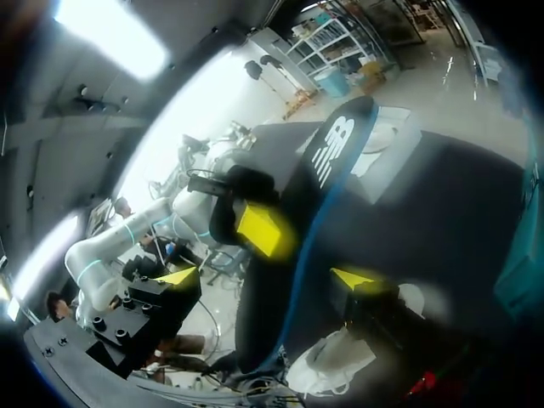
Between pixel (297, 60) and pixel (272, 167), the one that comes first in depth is pixel (272, 167).
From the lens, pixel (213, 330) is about 1.63 metres away.
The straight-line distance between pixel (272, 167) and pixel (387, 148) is 0.75 metres.
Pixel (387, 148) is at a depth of 0.34 metres.
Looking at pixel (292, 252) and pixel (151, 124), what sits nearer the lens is pixel (292, 252).
